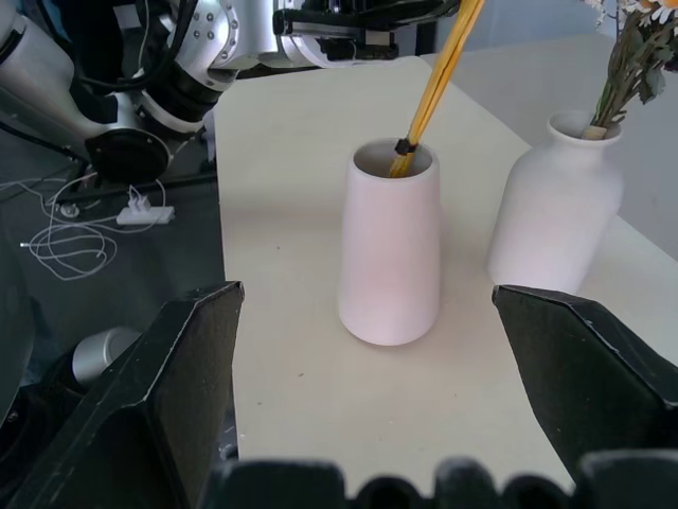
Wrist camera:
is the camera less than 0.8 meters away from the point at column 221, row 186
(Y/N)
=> Y
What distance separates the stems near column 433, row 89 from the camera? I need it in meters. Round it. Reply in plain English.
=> The camera sees the stems near column 433, row 89 at a depth of 0.23 meters.
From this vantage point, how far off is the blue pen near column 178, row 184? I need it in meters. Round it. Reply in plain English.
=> I can't answer that: there isn't a blue pen in the photo.
